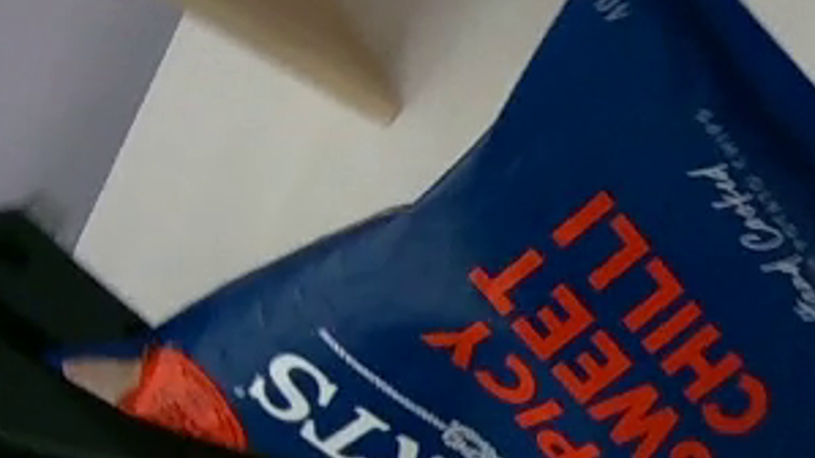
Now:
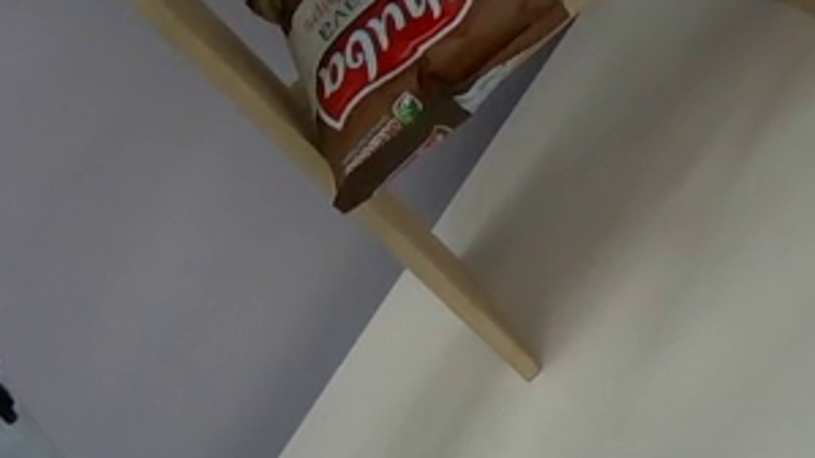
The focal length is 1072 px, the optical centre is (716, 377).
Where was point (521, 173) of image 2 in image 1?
out of view
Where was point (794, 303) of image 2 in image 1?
hidden
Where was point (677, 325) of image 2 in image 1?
hidden
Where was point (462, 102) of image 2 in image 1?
out of view
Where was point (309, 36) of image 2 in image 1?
out of view
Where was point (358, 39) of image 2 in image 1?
out of view
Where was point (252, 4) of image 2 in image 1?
out of view
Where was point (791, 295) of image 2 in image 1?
hidden
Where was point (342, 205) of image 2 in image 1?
out of view
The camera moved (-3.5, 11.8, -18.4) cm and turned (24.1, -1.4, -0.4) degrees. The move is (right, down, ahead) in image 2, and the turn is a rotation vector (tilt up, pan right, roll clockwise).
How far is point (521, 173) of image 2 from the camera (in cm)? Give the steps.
Match in image 1: out of view, so can't triangulate
Estimated depth ~ 100.3 cm
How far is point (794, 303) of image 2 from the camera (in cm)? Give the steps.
Match in image 1: hidden, so can't triangulate
Estimated depth ~ 73.8 cm
